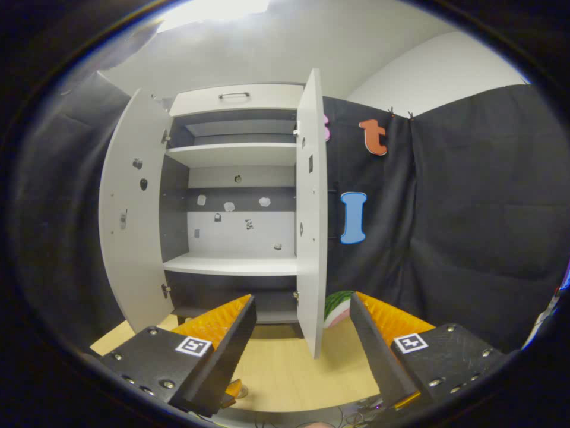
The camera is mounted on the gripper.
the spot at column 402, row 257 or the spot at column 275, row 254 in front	the spot at column 275, row 254
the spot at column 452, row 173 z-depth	752 mm
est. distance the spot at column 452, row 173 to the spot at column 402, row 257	691 mm
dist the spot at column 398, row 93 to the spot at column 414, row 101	279 mm
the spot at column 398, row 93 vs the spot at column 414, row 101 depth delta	158 mm
